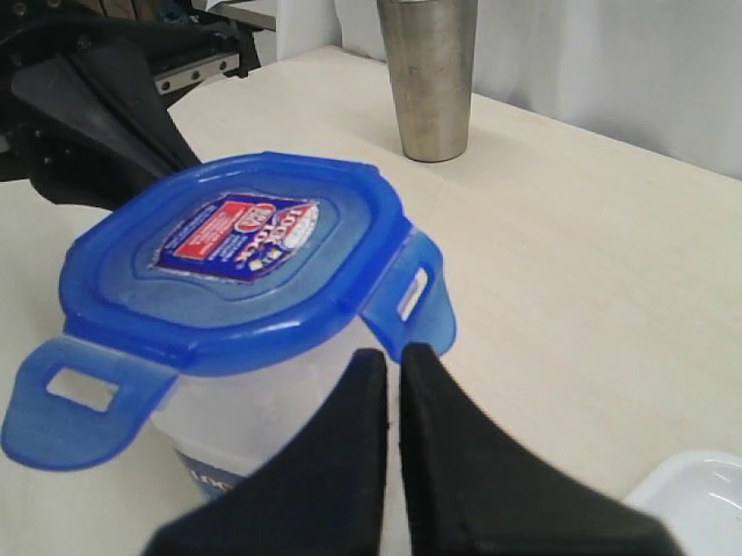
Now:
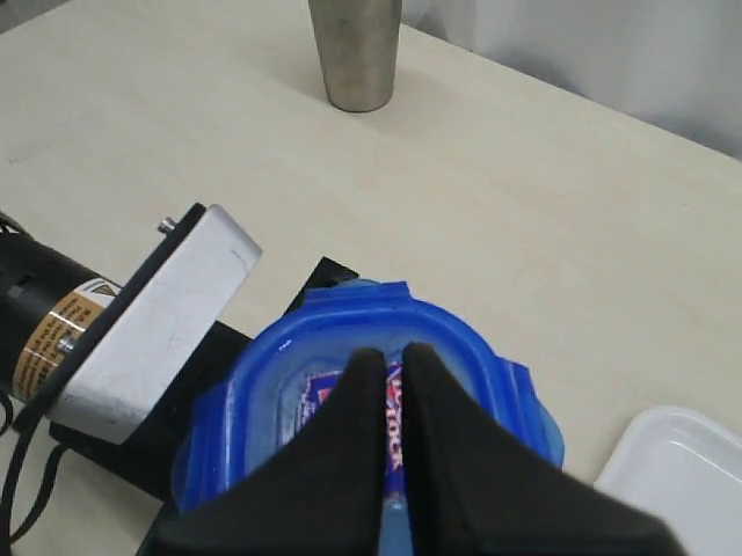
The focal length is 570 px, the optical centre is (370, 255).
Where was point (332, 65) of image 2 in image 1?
[404, 114]
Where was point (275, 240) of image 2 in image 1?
hidden
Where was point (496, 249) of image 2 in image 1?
[541, 282]
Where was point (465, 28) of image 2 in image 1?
[548, 96]
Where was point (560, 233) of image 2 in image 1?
[617, 273]
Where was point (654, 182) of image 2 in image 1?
[741, 235]
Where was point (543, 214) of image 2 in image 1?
[601, 255]
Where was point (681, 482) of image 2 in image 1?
[721, 542]
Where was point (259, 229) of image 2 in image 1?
hidden
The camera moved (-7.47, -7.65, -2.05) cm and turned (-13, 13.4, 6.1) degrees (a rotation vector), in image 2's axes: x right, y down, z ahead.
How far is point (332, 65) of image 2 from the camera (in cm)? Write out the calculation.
Same point in image 1: (404, 114)
Lens distortion: small
Without the rotation = (404, 114) rotated by (13, -13.4, -6.1) degrees = (242, -34)
Shift in y = -34 − 65 = -99 px
Pixels from centre = -34 − 255 = -289 px
Depth = (focal length × move down − pixels from centre × move ahead) / shift = (570 × (-7.65) − (-289) × (-2.05)) / (-99) = (-4360.5 − 592.45) / (-99) = -4952.95 / (-99) = 50.0 cm
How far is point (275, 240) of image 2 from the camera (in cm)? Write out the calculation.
Same point in image 1: hidden, so can't triangulate
Depth ≈ 43.8 cm
